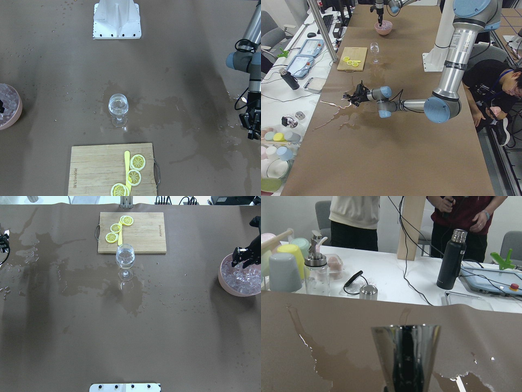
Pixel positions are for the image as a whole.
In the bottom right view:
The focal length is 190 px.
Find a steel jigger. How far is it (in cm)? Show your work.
Pixel: (405, 355)
Endpoints: (379, 358), (434, 358)
Apparent size = 434 - 379 = 55 px
Physical size ≈ 3.8 cm
Distance from the camera = focal length · physical size / apparent size = 190 · 3.8 / 55 = 13.1 cm
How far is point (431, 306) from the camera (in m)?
0.449
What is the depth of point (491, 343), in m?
0.359
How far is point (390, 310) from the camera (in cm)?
41.7
